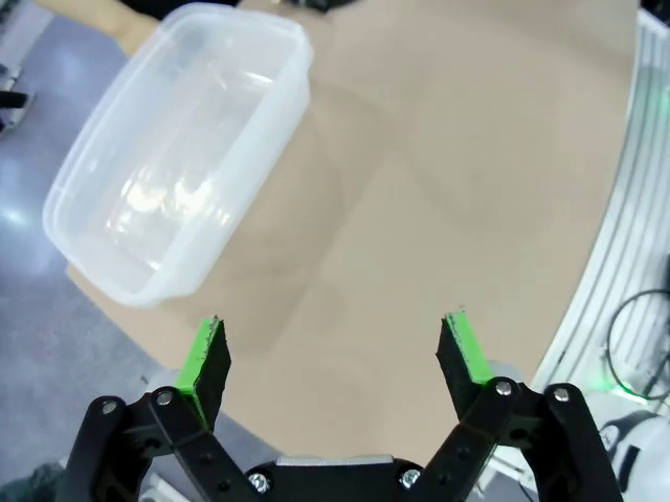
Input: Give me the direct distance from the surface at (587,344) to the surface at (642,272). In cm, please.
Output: 16
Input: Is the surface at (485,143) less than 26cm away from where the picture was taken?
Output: No.
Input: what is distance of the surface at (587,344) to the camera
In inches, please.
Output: 19
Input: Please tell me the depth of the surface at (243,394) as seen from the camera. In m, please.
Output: 0.40
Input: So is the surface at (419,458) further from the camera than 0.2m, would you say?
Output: Yes.
